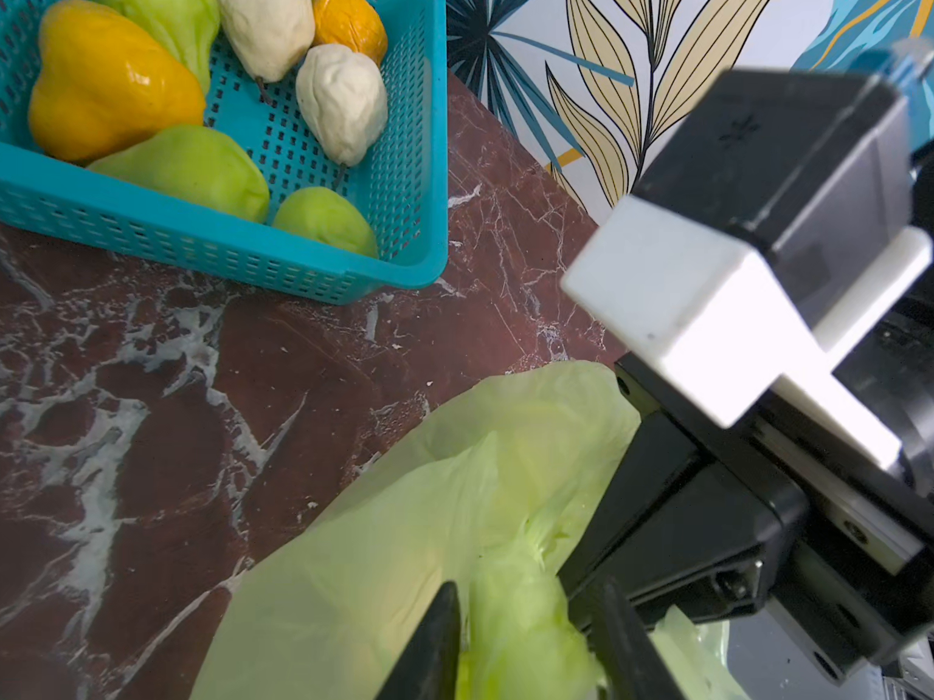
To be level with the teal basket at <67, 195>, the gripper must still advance 4.6 inches.
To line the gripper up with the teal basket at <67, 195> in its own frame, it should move 7.4 inches left and 2.7 inches up.
